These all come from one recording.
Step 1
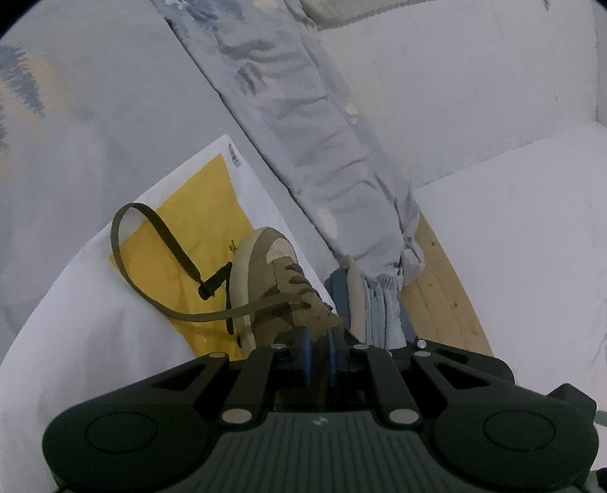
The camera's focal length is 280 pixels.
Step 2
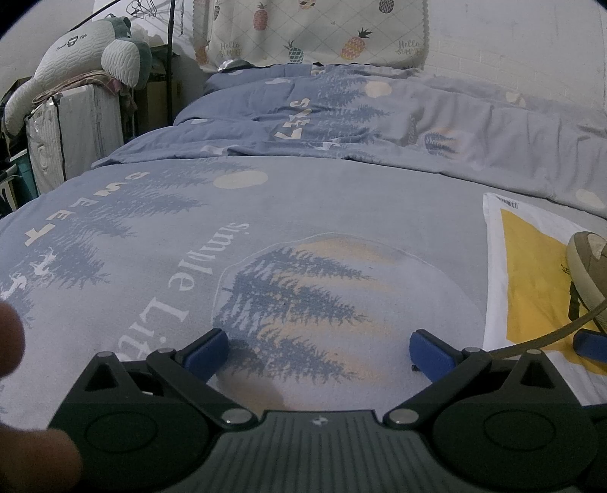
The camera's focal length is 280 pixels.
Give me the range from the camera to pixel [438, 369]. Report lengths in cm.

10.4 centimeters

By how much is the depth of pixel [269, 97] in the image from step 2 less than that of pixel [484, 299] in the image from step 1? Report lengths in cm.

27.9 centimeters

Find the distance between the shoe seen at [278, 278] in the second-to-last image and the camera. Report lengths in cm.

23.2 centimeters

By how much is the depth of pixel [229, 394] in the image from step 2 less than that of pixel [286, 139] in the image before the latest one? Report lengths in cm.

54.5 centimeters

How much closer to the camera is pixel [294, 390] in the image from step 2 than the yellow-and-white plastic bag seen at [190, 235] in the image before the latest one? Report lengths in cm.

8.1 centimeters

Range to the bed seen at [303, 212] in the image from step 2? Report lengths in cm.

28.9 centimeters

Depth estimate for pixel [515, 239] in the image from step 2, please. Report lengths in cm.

22.5 centimeters

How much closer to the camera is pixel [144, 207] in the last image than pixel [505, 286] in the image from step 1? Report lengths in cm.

76.2 centimeters

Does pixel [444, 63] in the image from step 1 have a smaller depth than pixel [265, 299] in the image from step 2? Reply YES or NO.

NO

